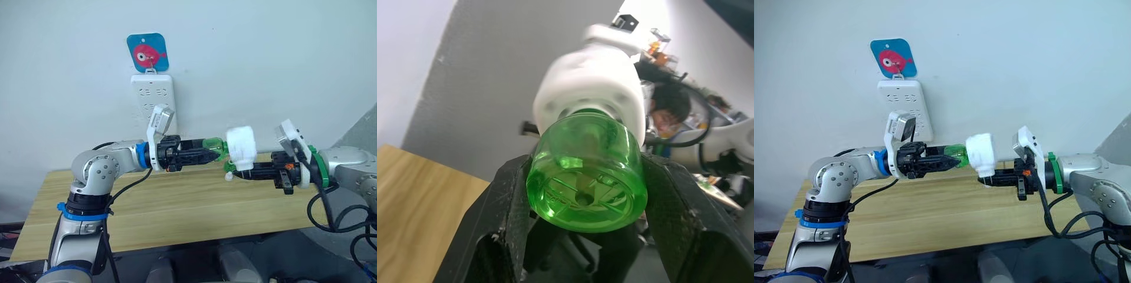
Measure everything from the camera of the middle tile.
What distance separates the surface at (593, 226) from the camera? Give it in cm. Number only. 9.1
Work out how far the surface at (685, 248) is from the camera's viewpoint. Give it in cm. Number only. 6.2
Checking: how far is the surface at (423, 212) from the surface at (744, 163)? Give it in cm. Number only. 49.1
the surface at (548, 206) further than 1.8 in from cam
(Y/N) Y
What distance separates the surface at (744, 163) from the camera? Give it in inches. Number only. 11.0
